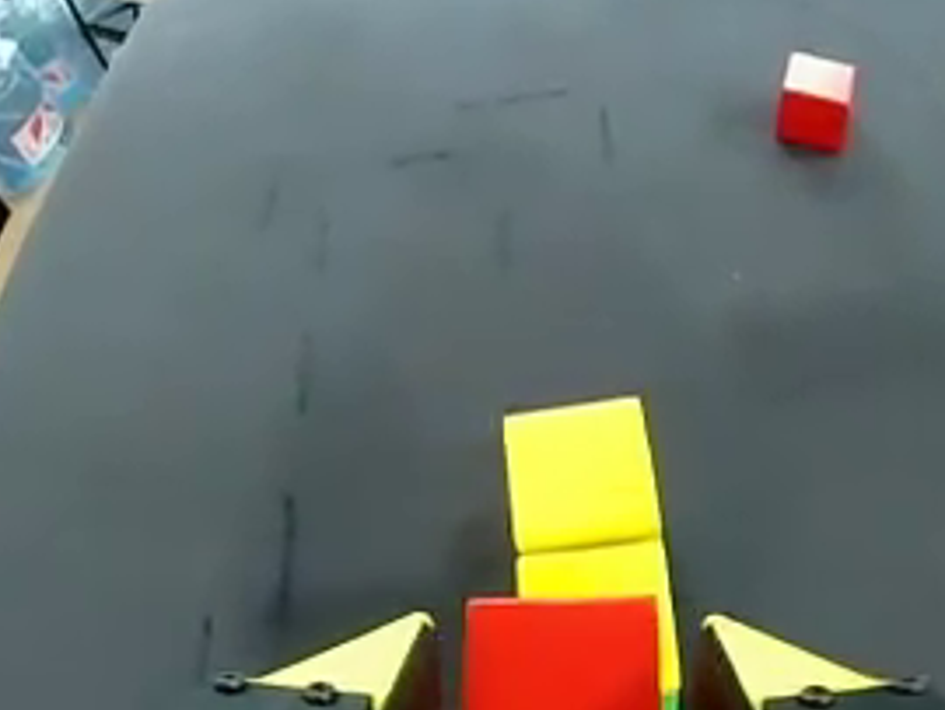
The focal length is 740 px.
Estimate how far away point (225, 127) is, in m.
0.372
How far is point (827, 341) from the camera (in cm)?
26.2
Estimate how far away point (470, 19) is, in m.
0.391
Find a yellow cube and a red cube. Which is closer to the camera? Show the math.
Yellow cube: pixel (582, 470), depth ≈ 15.3 cm
Red cube: pixel (817, 85), depth ≈ 28.9 cm
Compare the depths: 15.3 < 28.9
Closer to the camera: yellow cube
